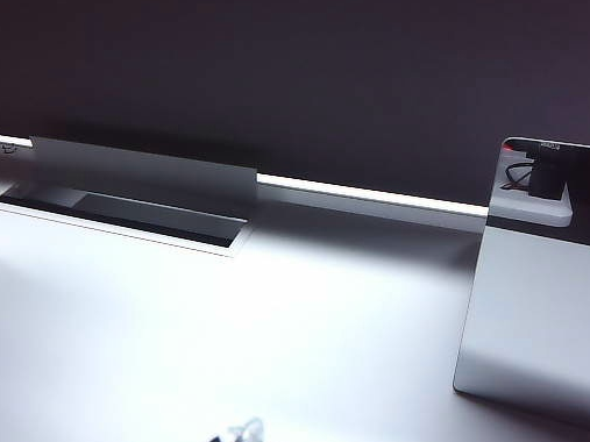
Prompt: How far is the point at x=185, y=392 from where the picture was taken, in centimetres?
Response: roughly 48.2 cm

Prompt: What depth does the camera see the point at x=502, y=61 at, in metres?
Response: roughly 0.552 m

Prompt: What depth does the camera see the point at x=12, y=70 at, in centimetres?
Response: roughly 77.4 cm

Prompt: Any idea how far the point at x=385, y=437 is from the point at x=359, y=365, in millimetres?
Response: roughly 75 mm

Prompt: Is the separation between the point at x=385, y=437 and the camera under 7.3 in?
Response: no

